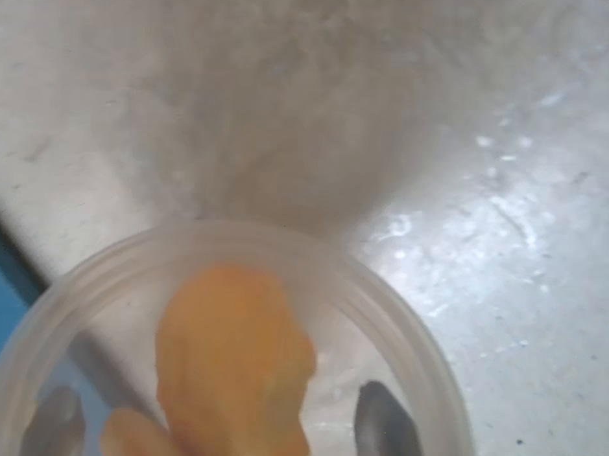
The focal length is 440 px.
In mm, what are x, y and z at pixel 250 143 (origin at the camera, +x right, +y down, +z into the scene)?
(-16, -24, 129)

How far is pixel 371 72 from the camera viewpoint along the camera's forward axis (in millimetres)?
115

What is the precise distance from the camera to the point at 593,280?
13.2 cm

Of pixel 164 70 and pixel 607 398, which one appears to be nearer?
pixel 164 70

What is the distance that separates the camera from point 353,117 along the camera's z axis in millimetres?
121

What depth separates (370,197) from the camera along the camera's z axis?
0.13 metres

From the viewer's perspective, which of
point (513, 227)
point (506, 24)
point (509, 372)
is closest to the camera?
point (506, 24)

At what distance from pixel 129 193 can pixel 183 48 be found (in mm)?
53

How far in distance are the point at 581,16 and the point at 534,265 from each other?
5.9cm

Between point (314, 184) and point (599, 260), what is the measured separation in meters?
0.07

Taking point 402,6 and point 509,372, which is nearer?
point 402,6

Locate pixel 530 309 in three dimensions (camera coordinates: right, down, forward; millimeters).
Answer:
(59, 19, 139)

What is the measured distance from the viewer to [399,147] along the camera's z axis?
0.403 ft

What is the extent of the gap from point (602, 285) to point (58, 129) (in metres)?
0.17

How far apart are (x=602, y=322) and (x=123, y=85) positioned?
0.480 ft

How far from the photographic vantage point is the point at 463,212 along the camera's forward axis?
0.13 metres

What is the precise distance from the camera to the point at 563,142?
0.12 metres

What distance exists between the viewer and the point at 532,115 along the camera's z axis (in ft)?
0.38

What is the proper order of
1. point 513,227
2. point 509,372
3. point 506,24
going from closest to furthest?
1. point 506,24
2. point 513,227
3. point 509,372

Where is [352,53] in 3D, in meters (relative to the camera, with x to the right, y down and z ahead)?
(0.012, -0.042, 0.113)

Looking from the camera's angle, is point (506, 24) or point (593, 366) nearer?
point (506, 24)

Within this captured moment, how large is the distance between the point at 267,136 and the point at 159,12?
0.152 feet

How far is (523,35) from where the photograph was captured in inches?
4.20
